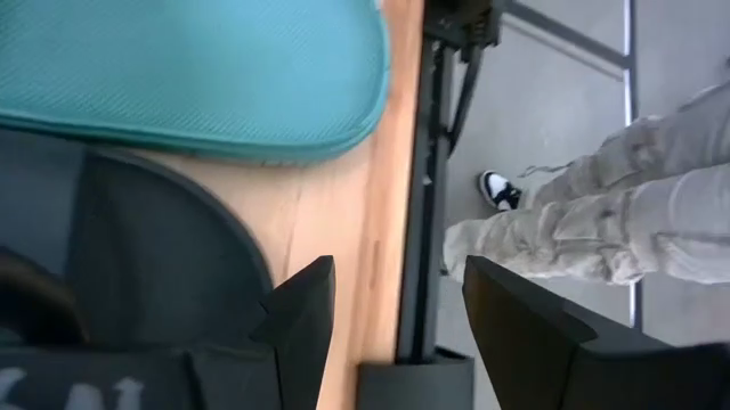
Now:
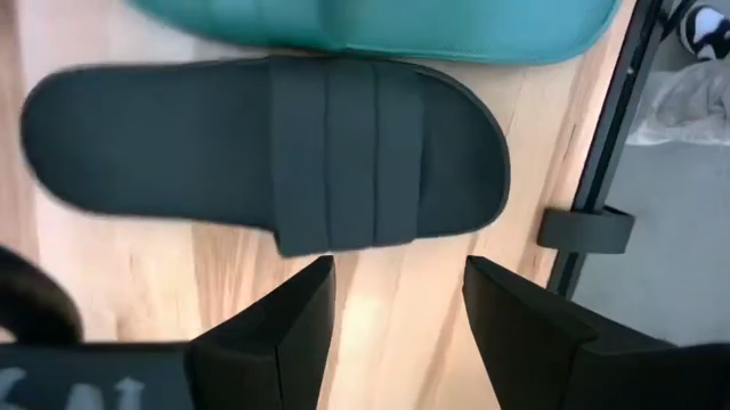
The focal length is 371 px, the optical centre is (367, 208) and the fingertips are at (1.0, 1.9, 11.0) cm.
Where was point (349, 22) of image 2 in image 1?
out of view
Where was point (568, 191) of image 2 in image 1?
[385, 336]
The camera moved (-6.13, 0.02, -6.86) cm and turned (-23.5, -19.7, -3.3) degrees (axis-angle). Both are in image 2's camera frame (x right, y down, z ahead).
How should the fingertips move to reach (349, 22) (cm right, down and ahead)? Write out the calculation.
Same point in image 1: out of view, so can't triangulate
Depth ≈ 17.1 cm
Right of the camera = (x − centre x) × depth ÷ focal length = (349 − 367) × 17.1 ÷ 371 = -0.8 cm
Down from the camera = (y − centre y) × depth ÷ focal length = (22 − 208) × 17.1 ÷ 371 = -8.6 cm
Offset = (right, down, depth) − fingertips = (-0.8, -8.6, 17.1) − (1.0, 1.9, 11.0) = (-1.8, -10.5, 6.1) cm
Would closing now pinch that exact spot? no
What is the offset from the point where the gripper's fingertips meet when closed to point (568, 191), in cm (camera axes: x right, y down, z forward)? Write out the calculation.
Same point in image 1: (385, 336)
Lens distortion: small
Without the rotation = (385, 336) rotated by (23.5, 19.7, 3.3) degrees = (514, 186)
Parallax in x = 514 − 568 = -54 px
Pixels from centre = 514 − 367 = 147 px
Depth = (focal length × move right − pixels from centre × move ahead) ÷ parallax = (371 × (-6.13) − 147 × (-6.86)) ÷ (-54) = (-2274.23 − (-1008.42)) ÷ (-54) = -1265.81 ÷ (-54) = 23.4 cm
Right of the camera = (x − centre x) × depth ÷ focal length = (568 − 367) × 23.4 ÷ 371 = 12.7 cm
Down from the camera = (y − centre y) × depth ÷ focal length = (191 − 208) × 23.4 ÷ 371 = -1.1 cm
Offset = (right, down, depth) − fingertips = (12.7, -1.1, 23.4) − (1.0, 1.9, 11.0) = (11.7, -3.0, 12.4) cm
Would closing now pinch that exact spot? no
